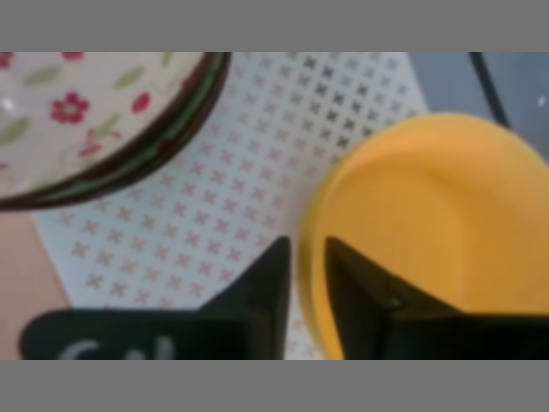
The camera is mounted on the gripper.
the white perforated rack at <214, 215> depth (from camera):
14.4 cm
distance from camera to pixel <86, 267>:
13.3 cm
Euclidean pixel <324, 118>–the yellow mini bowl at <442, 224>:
8.9 cm
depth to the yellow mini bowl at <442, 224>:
16.6 cm
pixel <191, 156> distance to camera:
14.4 cm
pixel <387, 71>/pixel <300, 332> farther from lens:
pixel <387, 71>
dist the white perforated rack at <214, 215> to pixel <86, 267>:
6.1 cm
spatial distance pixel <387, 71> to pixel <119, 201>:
16.8 cm
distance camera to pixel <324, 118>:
16.7 cm
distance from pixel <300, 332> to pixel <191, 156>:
10.6 cm
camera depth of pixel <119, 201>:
13.9 cm
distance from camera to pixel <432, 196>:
16.4 cm
